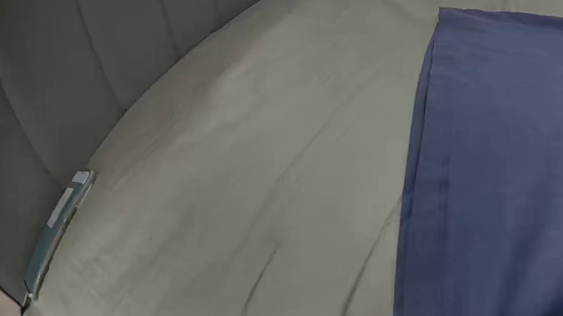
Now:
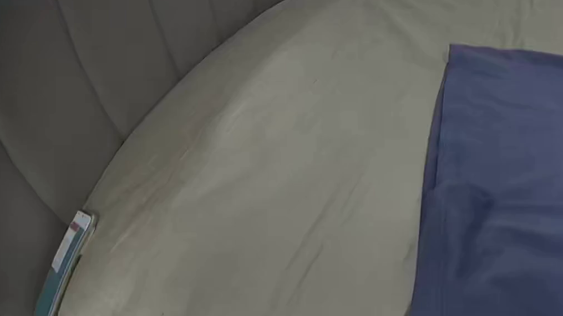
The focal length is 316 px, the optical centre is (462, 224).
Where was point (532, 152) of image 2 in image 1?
[519, 86]
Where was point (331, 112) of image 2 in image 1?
[328, 63]
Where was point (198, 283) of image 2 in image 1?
[189, 207]
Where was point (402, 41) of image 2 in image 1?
[395, 10]
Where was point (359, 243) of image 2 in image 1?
[351, 156]
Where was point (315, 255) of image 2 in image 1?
[307, 169]
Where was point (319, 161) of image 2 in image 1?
[315, 99]
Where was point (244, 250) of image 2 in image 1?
[237, 173]
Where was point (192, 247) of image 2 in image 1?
[186, 179]
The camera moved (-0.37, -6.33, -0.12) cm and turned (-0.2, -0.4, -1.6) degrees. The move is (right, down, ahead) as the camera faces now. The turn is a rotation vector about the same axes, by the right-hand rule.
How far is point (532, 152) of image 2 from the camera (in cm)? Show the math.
Match in image 1: (519, 86)
Lens distortion: too large to triangulate
Depth: about 27.1 cm
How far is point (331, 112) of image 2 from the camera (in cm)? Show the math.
Match in image 1: (328, 63)
Lens distortion: too large to triangulate
Depth: about 29.4 cm
